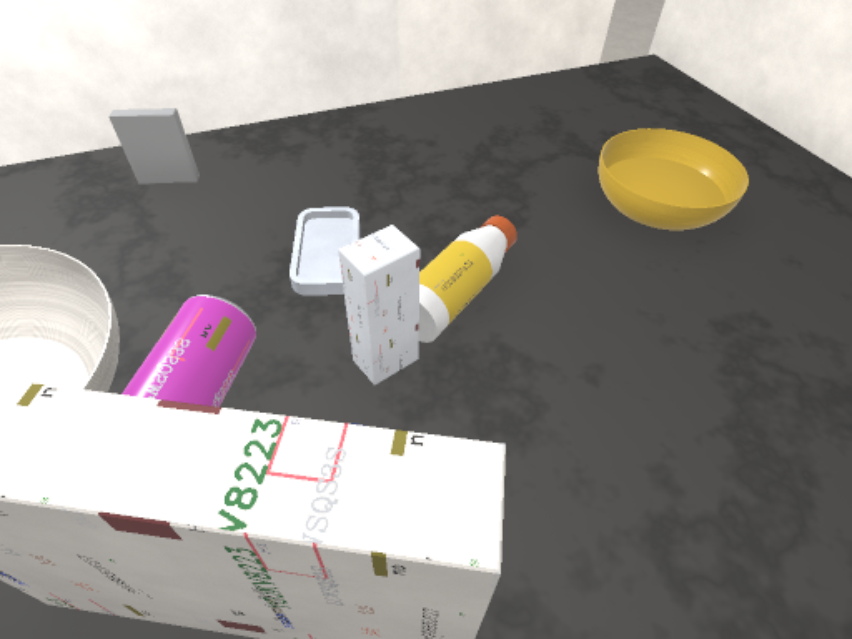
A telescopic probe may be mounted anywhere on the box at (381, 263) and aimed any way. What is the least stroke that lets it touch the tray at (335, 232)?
Approx. 6.0 cm.
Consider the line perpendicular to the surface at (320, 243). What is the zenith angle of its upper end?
Approx. 0 degrees.
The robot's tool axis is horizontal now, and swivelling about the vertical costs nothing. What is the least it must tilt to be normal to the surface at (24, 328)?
Approx. 54 degrees.
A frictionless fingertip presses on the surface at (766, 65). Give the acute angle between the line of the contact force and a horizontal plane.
Approx. 0 degrees.
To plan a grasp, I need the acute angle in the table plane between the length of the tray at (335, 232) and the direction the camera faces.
Approx. 5 degrees.
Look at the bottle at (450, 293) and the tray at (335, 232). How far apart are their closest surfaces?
Approx. 4.8 cm.
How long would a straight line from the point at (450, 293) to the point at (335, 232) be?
Approx. 14.8 cm.
